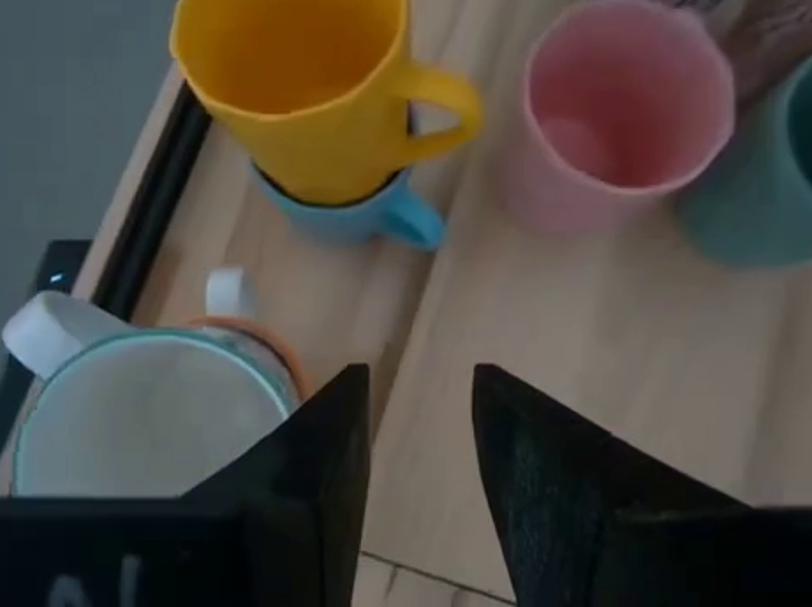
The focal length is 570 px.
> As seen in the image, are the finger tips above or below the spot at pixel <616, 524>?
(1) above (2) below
(1)
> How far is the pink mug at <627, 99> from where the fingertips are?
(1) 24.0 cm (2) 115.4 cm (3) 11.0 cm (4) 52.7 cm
(1)
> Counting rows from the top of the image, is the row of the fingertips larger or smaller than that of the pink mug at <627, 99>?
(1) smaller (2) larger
(2)
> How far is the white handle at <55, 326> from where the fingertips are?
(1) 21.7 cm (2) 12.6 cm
(2)
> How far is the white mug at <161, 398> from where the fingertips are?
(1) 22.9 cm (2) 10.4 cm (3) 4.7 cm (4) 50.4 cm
(2)
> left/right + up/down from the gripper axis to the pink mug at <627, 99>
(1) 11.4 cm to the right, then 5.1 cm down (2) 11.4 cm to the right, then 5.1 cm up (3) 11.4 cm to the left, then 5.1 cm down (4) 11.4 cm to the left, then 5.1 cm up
(2)
